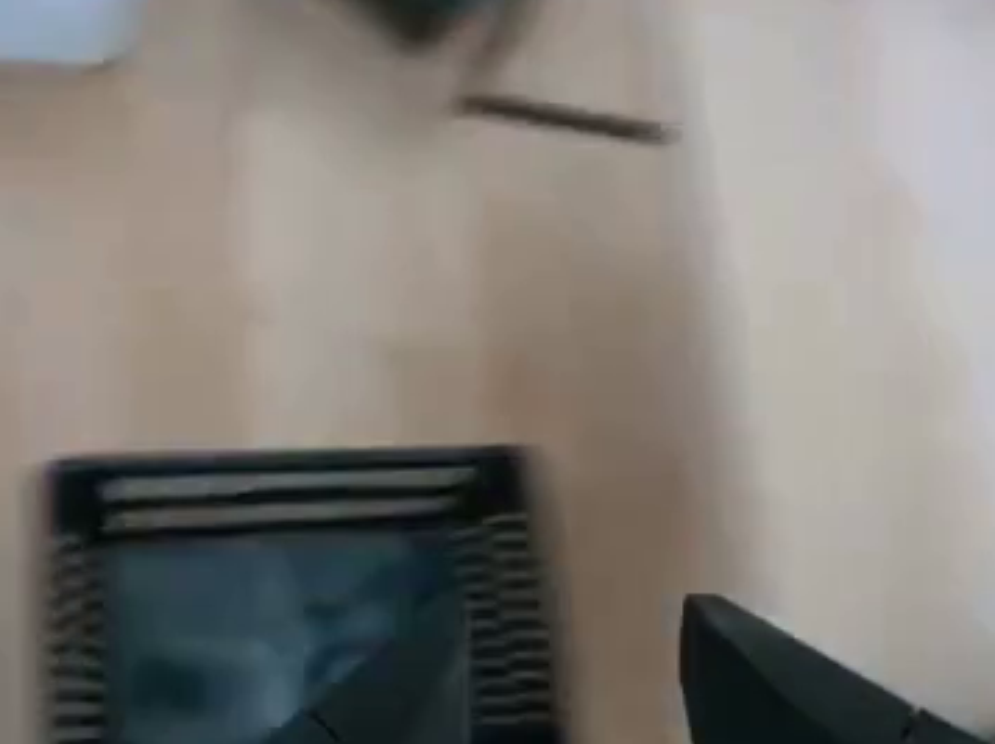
Q: How far in the gripper's pointing direction does the black basket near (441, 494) lie beyond the fingertips? Use a full sentence.
A: The remaining forward travel before the fingers are even with the black basket is 19.6cm.
Q: For alignment with the black basket, what lateral step should the arm take? Use a full sentence.
A: The lateral move that lines the hand up with the black basket is 2.7cm to the left.
